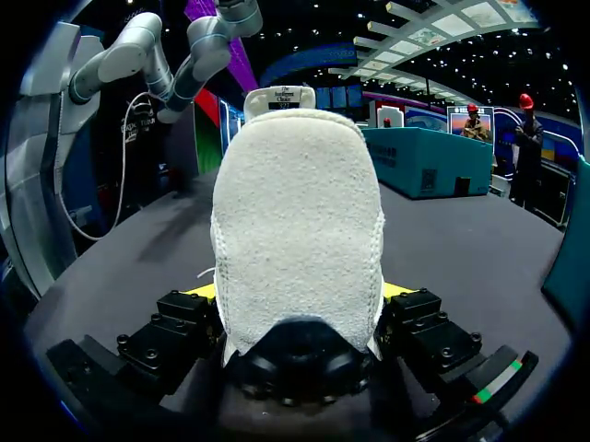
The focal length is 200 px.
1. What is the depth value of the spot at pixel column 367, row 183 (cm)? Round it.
6 centimeters.
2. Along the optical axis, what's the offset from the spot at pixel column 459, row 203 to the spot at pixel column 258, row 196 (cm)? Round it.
-25 centimeters.
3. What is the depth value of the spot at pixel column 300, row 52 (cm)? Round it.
529 centimeters.
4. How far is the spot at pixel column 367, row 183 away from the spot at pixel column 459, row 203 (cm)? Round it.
40 centimeters.
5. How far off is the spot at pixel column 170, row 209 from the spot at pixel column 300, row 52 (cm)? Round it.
753 centimeters.
